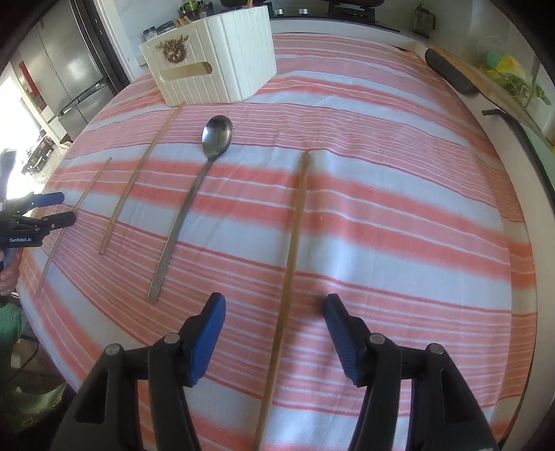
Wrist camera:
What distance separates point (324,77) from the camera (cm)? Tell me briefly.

The camera is separated from point (324,77) by 23.8 cm.

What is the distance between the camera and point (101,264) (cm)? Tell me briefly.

Point (101,264) is at a depth of 15.3 cm.

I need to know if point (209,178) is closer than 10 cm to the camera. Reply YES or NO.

NO

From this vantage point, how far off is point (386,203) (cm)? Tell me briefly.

Along the camera's viewing axis, point (386,203) is 14.6 cm out.

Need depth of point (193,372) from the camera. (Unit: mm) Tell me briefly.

Point (193,372) sits 63 mm from the camera.

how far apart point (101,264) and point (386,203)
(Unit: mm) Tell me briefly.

Straight-line distance, point (101,264) to point (386,203): 256 mm.

